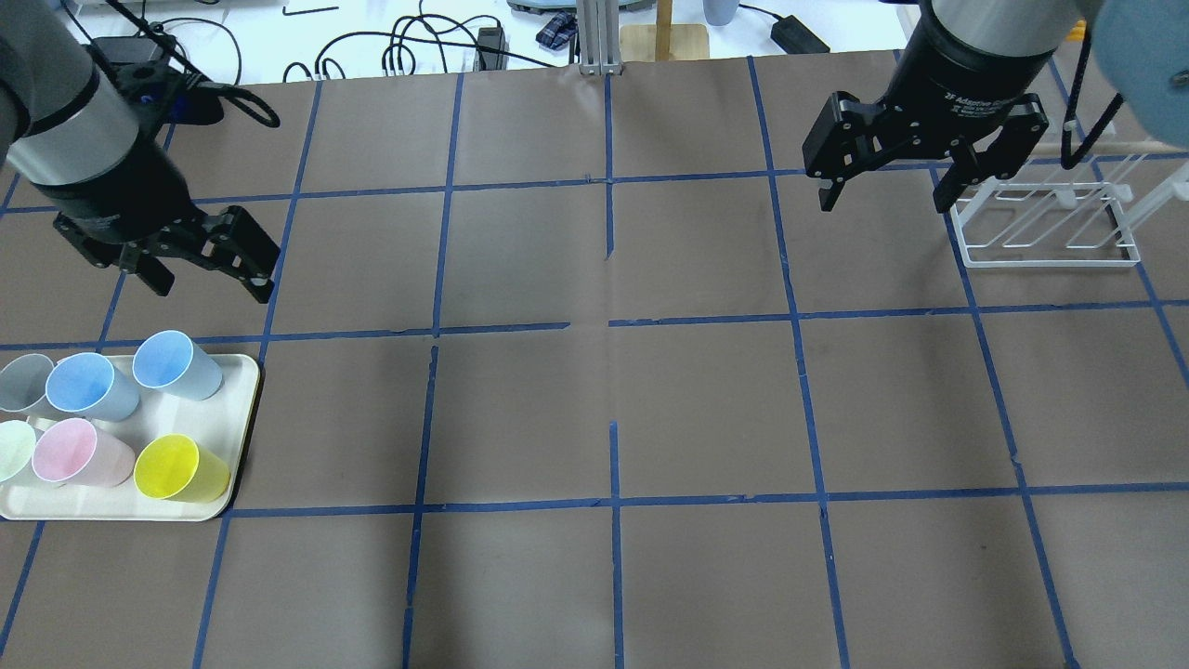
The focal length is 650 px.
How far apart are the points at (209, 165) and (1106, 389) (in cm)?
132.2
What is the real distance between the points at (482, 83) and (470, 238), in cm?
30.9
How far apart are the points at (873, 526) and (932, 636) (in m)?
0.12
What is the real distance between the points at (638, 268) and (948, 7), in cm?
58.1
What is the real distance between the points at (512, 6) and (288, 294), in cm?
70.9
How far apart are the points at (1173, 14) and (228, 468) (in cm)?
92.7
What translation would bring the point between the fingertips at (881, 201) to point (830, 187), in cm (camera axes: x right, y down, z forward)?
-5.0, -0.6, -2.5
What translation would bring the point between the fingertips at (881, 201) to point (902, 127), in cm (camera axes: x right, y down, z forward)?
-2.6, -3.1, -9.0
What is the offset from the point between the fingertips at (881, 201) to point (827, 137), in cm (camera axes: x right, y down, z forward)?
-7.2, -2.8, -7.8
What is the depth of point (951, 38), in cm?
36.3
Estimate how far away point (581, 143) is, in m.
1.01
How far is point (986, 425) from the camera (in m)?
0.80
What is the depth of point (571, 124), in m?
1.03
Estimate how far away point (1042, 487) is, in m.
0.77
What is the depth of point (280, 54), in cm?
123.5
